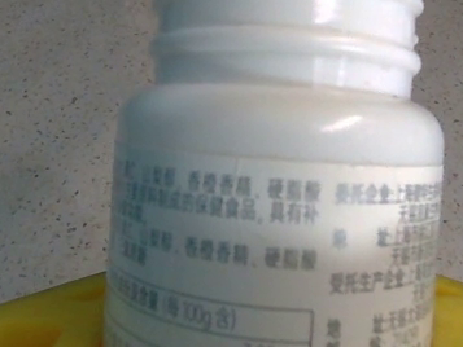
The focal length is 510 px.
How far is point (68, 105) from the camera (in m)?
0.378
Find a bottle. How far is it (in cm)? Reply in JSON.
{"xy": [279, 156], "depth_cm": 4.9}
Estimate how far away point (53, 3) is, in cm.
49.2
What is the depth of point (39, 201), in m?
0.310
